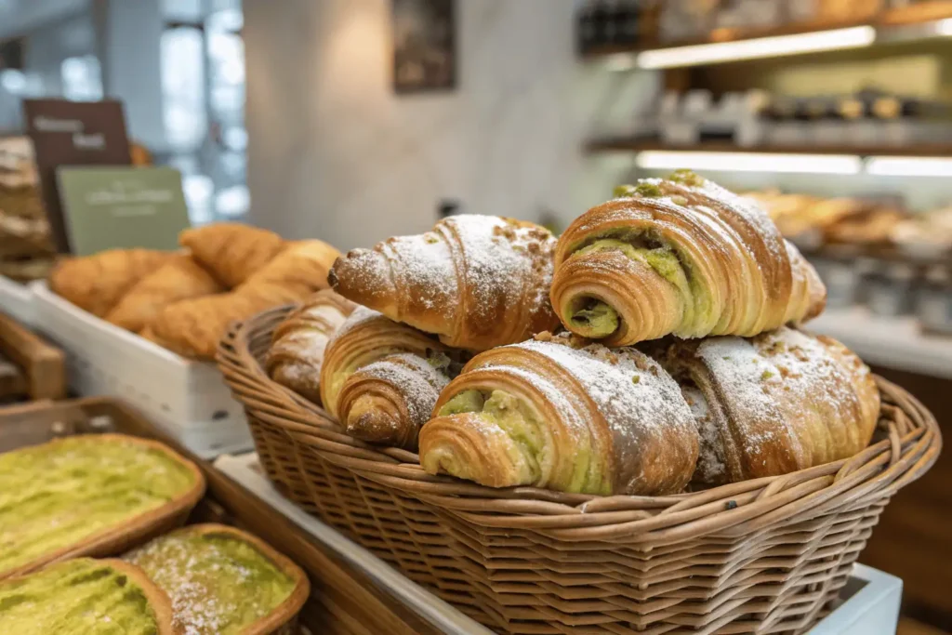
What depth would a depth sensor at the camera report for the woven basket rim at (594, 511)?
about 0.510 meters
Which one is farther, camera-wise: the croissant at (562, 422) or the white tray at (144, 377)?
the white tray
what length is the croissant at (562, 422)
about 0.128 meters
